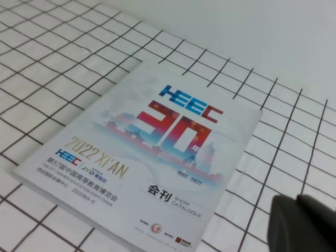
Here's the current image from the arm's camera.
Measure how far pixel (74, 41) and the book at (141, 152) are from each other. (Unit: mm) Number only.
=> 265
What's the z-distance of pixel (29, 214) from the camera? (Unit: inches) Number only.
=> 13.0
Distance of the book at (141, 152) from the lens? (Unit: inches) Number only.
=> 15.7
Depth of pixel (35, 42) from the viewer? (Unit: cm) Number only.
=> 52.5
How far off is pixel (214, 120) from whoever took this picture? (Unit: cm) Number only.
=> 47.0
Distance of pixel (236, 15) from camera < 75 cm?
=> Yes.
